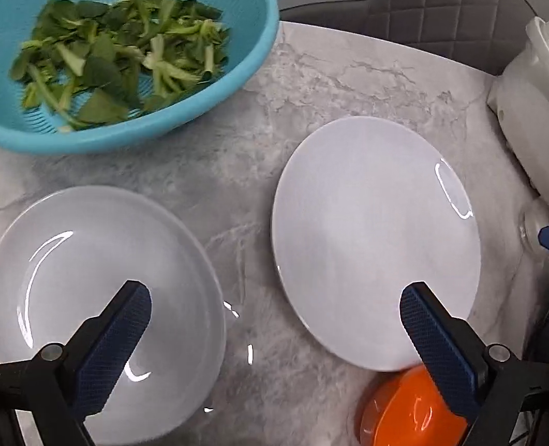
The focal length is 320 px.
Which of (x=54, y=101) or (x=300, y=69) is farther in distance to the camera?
(x=300, y=69)

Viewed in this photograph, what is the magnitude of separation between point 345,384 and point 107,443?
18.9cm

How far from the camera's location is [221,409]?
0.199 m

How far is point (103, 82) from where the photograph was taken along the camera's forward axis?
0.673 feet

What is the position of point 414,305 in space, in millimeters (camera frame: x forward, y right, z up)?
(101, 48, -29)

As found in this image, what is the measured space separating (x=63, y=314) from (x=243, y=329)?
130mm

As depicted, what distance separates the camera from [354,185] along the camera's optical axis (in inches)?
10.90

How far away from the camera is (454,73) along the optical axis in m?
0.393

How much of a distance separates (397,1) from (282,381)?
90.3cm

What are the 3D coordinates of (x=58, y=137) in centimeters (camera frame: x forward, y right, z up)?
(12.9, -10.8, 4.0)

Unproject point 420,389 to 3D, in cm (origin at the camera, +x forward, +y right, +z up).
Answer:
(23.5, 12.8, -15.0)

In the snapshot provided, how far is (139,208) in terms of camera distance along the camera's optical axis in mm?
215

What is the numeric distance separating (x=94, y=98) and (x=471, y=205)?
15.53 inches

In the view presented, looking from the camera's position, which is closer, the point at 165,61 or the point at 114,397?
the point at 114,397

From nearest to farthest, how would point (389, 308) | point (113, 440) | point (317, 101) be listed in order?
1. point (113, 440)
2. point (389, 308)
3. point (317, 101)

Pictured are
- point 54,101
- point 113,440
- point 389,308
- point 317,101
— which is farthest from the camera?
point 317,101

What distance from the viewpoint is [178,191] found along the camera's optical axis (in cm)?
22.8

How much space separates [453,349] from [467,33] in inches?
33.04

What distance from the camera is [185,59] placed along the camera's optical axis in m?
0.230

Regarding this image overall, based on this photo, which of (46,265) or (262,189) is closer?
(46,265)

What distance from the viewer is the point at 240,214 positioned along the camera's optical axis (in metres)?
0.239

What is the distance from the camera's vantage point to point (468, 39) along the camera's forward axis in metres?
0.597

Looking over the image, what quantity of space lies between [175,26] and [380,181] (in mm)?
234
